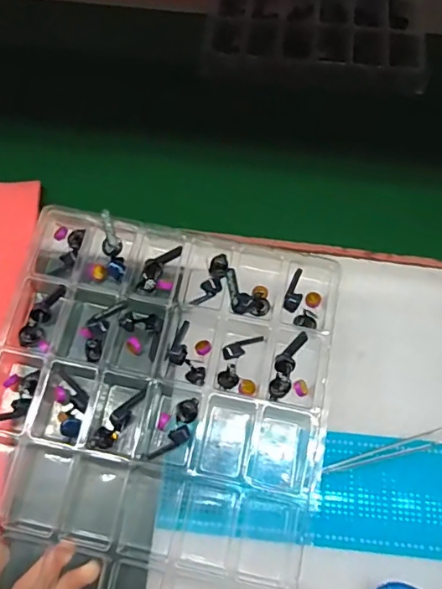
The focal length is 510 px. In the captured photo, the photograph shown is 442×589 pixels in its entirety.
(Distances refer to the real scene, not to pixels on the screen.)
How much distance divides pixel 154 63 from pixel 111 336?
0.65m

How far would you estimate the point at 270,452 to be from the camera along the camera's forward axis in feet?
1.16

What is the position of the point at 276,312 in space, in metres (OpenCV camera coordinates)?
(0.040, 0.014, 0.372)

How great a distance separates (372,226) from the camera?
639 millimetres

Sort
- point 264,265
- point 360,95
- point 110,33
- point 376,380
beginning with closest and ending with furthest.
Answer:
1. point 264,265
2. point 376,380
3. point 360,95
4. point 110,33

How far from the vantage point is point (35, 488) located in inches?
13.32

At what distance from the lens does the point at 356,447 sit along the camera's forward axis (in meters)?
0.39

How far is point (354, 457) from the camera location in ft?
1.28

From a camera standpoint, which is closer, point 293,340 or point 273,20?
point 293,340

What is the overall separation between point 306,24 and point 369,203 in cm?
21.1

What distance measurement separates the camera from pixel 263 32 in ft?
1.90

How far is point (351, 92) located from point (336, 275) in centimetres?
27.6

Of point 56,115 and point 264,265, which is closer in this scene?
point 264,265

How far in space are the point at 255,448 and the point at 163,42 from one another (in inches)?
27.97

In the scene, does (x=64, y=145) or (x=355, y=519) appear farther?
(x=64, y=145)

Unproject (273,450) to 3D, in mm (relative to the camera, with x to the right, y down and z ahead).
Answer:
(37, 111, 355)

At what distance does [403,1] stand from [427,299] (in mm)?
374

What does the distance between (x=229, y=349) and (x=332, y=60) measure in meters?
0.36

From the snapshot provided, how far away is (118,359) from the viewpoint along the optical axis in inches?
14.69

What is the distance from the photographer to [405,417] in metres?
0.42

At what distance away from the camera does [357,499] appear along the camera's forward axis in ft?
1.24

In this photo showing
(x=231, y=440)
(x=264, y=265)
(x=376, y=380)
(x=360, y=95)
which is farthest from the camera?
(x=360, y=95)

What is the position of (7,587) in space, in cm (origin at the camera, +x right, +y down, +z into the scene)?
(-14.1, 19.4, 32.0)
